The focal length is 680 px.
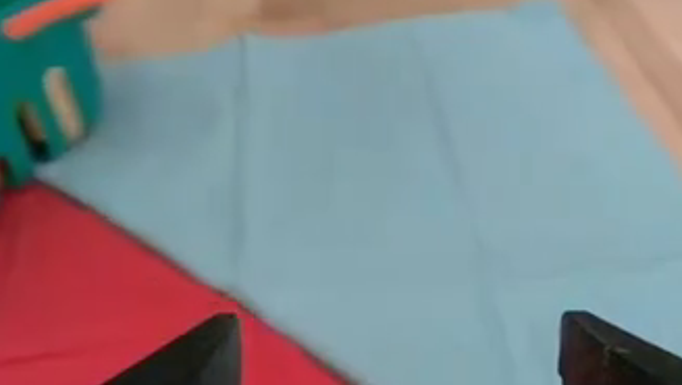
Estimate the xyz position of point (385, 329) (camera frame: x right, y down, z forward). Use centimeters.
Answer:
(1.9, 5.8, 28.2)

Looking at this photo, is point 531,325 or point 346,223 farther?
point 346,223

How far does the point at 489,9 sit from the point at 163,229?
0.28m

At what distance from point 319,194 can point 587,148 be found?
0.15 metres

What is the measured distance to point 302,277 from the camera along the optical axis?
12.16 inches

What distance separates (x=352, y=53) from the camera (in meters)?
0.45

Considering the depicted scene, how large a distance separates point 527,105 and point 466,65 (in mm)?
53

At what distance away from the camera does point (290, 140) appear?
386 millimetres

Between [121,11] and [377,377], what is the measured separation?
38.1cm

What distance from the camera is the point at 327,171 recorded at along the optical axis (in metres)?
0.36

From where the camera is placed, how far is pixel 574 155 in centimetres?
36.2

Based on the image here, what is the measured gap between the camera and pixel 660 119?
381 mm

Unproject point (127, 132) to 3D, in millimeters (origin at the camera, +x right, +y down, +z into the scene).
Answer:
(-128, -36, 403)

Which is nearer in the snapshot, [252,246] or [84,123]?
[252,246]

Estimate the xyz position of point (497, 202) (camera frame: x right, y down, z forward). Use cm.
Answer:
(7.8, 0.6, 33.9)

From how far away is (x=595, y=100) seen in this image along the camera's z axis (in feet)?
1.29

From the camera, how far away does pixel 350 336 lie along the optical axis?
0.920 feet

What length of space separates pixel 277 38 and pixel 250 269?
21.0cm

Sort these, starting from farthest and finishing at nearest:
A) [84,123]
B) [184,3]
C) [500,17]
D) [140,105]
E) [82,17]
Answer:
1. [184,3]
2. [500,17]
3. [140,105]
4. [84,123]
5. [82,17]

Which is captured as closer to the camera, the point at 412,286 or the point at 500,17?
the point at 412,286

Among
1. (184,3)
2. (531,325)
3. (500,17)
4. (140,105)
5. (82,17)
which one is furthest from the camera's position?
(184,3)

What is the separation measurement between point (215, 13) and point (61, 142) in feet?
0.58

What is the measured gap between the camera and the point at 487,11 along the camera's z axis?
47.3cm
